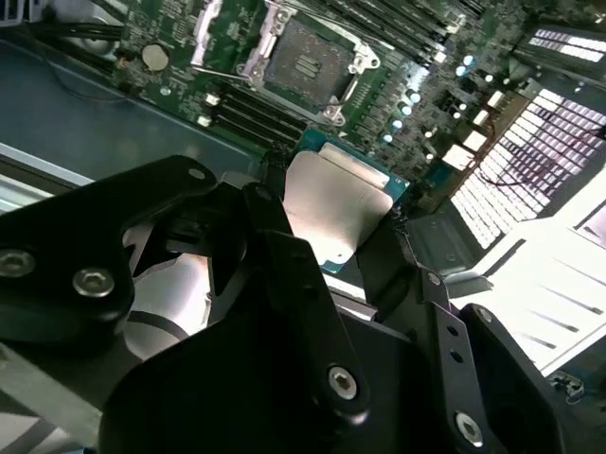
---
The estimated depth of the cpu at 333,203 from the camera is 14 cm.
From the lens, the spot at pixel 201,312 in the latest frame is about 41 cm away.
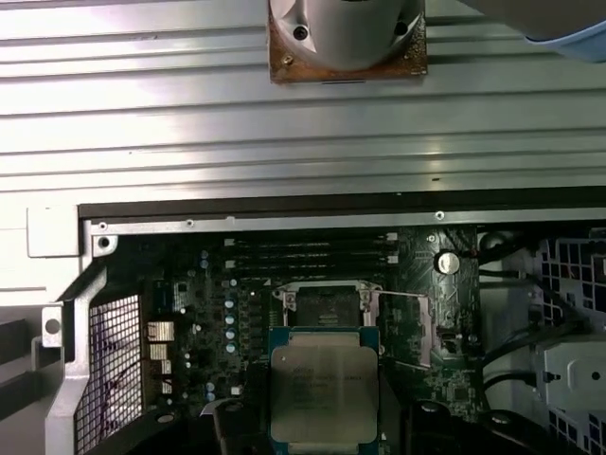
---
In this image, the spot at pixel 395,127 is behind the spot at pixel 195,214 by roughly 17 cm.
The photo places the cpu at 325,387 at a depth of 15 cm.
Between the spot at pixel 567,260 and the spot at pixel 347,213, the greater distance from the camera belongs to the spot at pixel 567,260.
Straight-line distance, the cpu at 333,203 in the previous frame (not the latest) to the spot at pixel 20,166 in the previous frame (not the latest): 17 cm.
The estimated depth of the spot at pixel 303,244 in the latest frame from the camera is 35 cm.
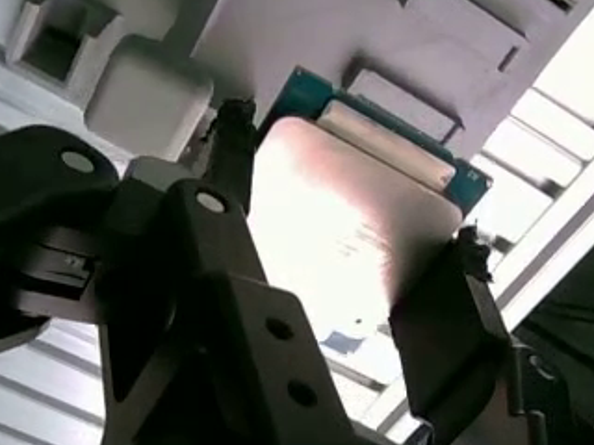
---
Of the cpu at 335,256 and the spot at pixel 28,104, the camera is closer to the cpu at 335,256.
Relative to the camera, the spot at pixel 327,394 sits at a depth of 8 cm.
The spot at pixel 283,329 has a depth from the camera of 9 cm.
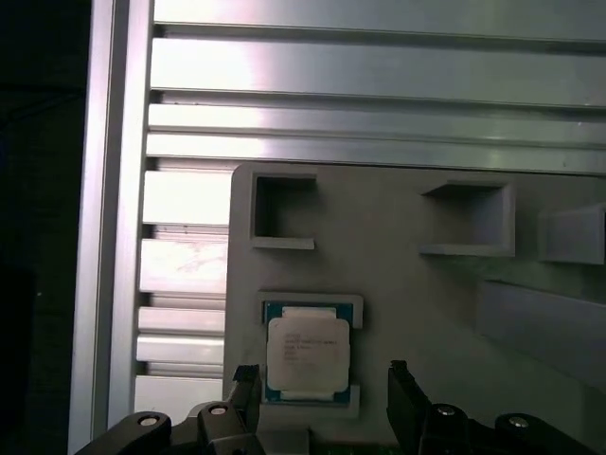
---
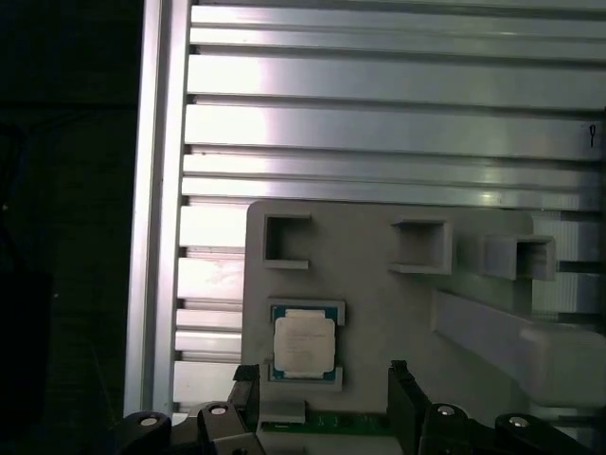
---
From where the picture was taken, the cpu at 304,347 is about 27 cm away.
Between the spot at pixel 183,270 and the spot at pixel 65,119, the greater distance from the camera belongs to the spot at pixel 65,119.
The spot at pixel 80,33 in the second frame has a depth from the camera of 39 cm.
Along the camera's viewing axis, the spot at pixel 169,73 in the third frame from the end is 20 cm out.
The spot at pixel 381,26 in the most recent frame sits 30 cm from the camera.
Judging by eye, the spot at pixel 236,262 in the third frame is 10 cm from the camera.
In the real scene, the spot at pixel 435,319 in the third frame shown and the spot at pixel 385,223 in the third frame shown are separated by 2 cm, point to point.
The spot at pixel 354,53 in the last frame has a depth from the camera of 30 cm.
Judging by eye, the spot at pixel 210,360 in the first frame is 6 cm from the camera.
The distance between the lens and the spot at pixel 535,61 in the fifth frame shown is 29 cm.
